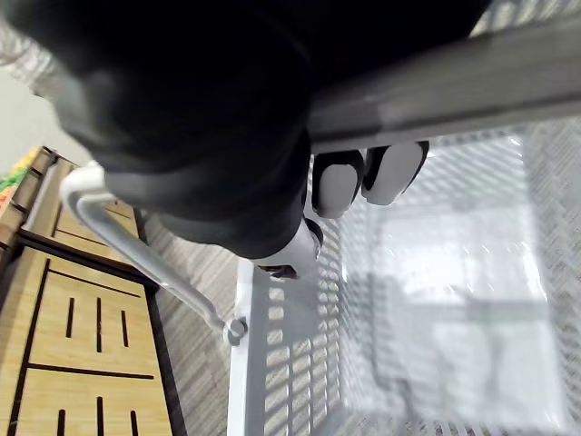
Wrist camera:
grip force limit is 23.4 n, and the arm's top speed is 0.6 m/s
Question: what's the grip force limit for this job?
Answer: 23.4 n

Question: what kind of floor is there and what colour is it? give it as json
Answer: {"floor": "wood-look", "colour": "greyish"}

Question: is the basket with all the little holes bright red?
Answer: no, it's a whitish grey.

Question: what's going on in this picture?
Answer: a dark gripper with pale fingertips is at the edge of a light-coloured plastic basket with a perforated pattern, with wooden crates or shelving off to the left.

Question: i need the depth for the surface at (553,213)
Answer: 25.0 cm.

